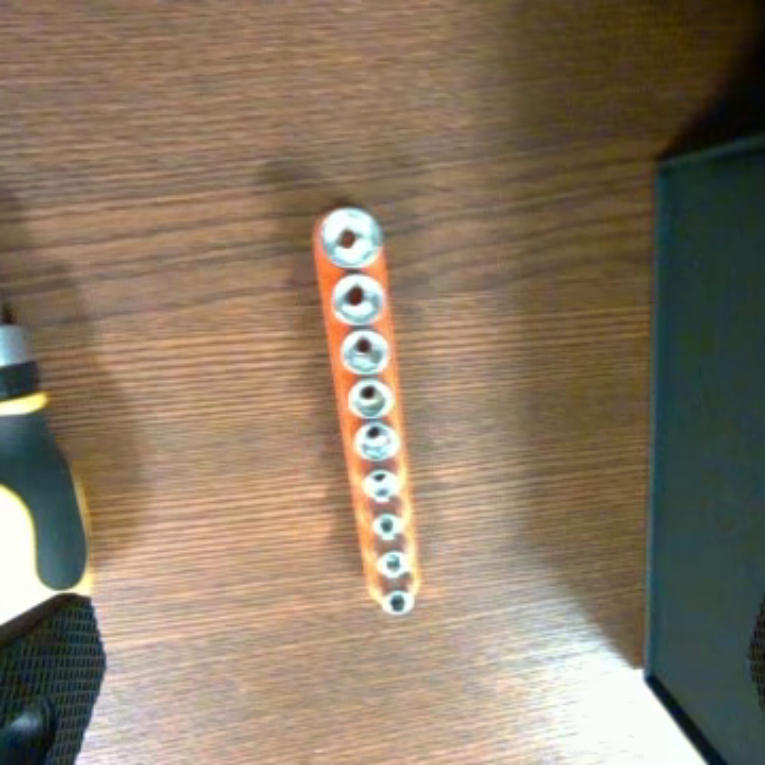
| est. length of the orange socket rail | 4.7 inches. |
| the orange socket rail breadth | 0.7 inches. |
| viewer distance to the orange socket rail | 7.3 inches. |
